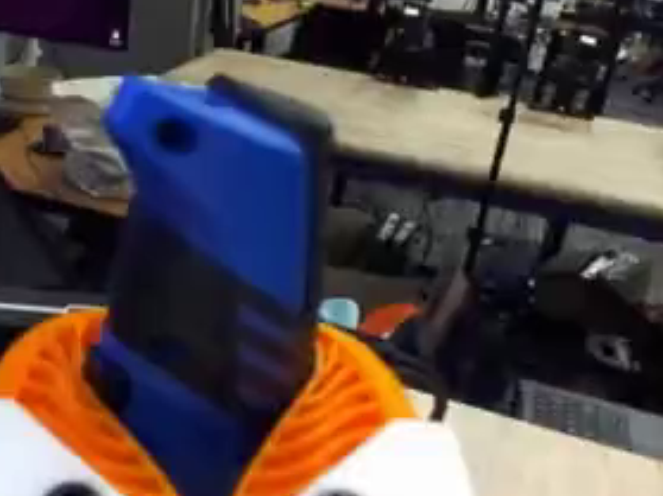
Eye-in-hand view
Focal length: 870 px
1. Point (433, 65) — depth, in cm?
Approximately 281 cm
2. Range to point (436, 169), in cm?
Approximately 203 cm
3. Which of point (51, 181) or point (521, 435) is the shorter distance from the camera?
Point (521, 435)
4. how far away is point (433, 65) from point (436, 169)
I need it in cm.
Approximately 88 cm
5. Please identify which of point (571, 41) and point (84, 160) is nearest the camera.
Point (84, 160)
